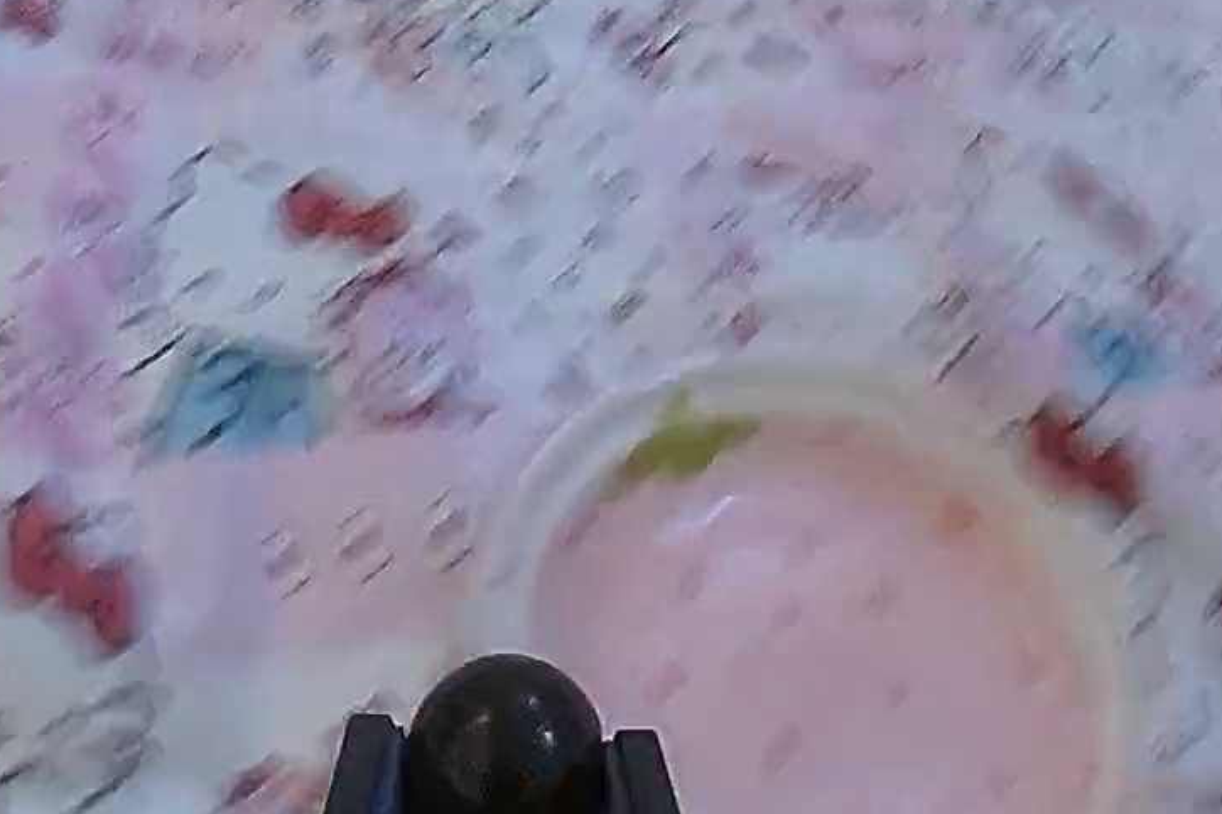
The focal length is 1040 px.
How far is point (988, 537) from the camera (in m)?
0.305
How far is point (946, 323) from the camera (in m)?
0.343
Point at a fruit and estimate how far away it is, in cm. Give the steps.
Position in the image: (505, 764)
Endpoints: (404, 765), (606, 765)
Span in the image = 606 - 404 = 202 px
Actual span ~ 2.2 cm
Depth = focal length * actual span / span in the image = 1040 * 2.2 / 202 = 11.3 cm
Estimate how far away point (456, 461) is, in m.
0.290
